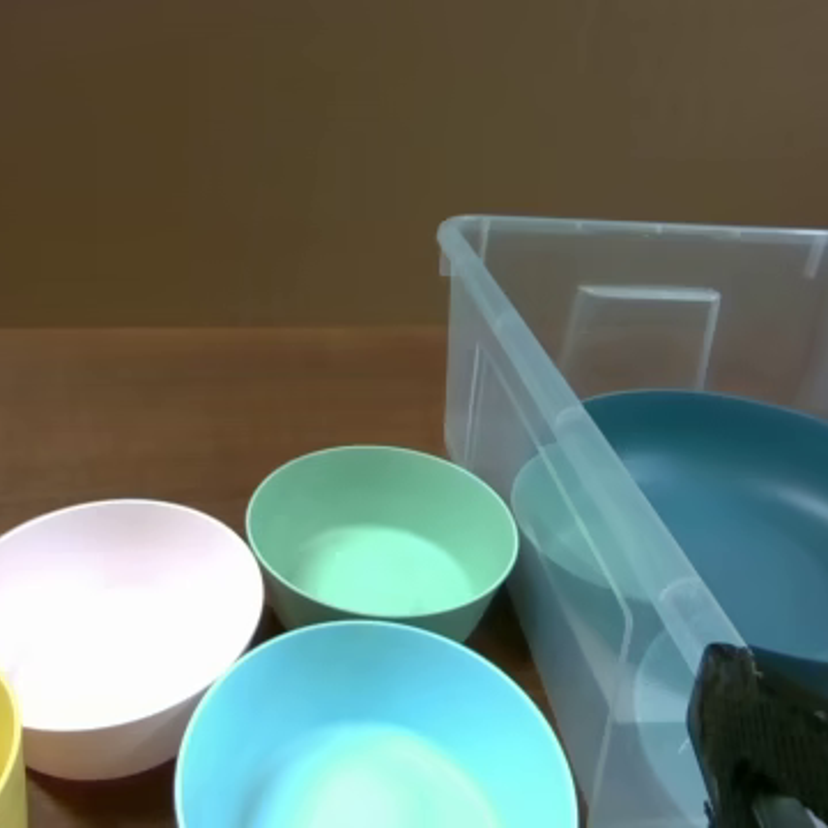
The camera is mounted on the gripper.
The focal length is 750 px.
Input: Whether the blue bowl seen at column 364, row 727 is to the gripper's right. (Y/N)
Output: Y
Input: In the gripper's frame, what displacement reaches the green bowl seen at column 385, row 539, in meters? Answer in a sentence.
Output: Shift 0.024 metres right, 0.153 metres down and 0.246 metres forward.
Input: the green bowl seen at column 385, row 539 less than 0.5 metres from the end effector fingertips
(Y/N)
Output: Y
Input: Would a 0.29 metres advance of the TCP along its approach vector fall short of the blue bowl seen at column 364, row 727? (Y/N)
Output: N
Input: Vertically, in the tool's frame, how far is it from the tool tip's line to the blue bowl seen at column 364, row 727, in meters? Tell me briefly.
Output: Roughly 0.155 metres down.
